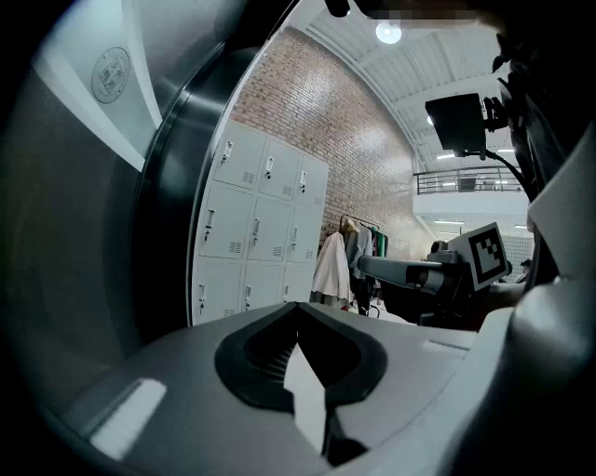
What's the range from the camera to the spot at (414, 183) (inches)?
177.2 in
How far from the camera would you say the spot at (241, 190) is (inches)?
32.4 in
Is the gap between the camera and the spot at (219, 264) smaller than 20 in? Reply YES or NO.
NO
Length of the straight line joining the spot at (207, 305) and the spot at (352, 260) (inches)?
62.3 in
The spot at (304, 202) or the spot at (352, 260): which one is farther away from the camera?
The spot at (352, 260)
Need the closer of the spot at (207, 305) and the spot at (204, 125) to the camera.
The spot at (204, 125)
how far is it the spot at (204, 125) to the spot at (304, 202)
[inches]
32.4 in
